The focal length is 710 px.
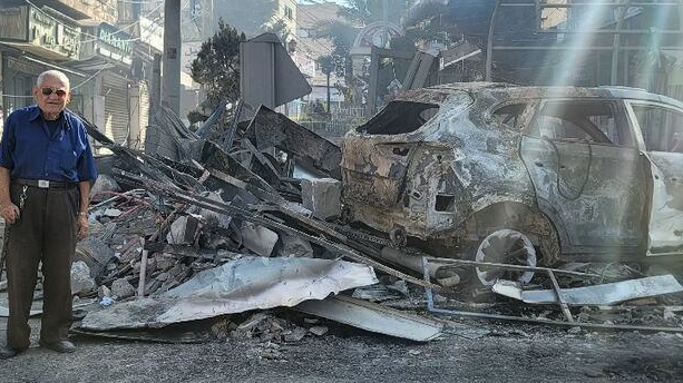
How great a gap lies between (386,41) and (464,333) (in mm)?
23400

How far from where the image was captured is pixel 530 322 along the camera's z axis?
525cm

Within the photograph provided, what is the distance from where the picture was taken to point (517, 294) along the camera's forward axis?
17.7 feet

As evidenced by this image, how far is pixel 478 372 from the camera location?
13.7 ft

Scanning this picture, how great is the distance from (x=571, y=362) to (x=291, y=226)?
119 inches

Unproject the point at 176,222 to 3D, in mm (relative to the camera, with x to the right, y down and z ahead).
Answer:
(-1559, 290, 6729)

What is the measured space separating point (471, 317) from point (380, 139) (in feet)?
5.61

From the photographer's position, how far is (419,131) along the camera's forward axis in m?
5.89

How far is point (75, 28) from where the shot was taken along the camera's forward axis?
25347mm

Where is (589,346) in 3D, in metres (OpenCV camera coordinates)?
(1.67, 1.05, 4.79)

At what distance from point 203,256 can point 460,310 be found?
7.43 feet

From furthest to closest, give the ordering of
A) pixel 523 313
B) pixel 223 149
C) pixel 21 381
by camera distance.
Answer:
pixel 223 149 > pixel 523 313 > pixel 21 381

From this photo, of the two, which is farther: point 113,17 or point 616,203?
point 113,17

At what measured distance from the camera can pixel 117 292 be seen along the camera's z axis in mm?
5909

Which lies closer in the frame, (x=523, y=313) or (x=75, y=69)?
(x=523, y=313)

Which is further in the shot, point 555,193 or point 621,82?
point 621,82

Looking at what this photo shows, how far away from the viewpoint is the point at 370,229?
6.66 meters

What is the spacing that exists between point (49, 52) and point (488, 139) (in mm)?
20207

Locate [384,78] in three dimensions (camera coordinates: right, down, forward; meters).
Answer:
(1.13, -2.94, 18.68)

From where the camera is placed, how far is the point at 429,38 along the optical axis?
27796 mm

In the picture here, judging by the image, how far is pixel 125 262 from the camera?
668 centimetres

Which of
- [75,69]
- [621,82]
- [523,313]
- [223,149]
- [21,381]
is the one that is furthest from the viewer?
[75,69]

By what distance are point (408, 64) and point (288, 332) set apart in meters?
13.4
